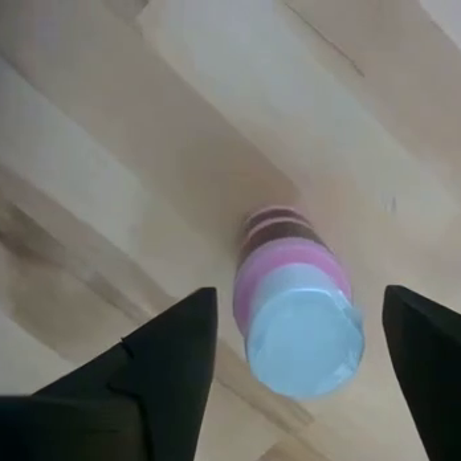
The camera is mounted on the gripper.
Compute the distance between the fingertips and the pink bottle seen at (296, 298). I need it in meters. Format: JSON
Answer:
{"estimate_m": 0.016}
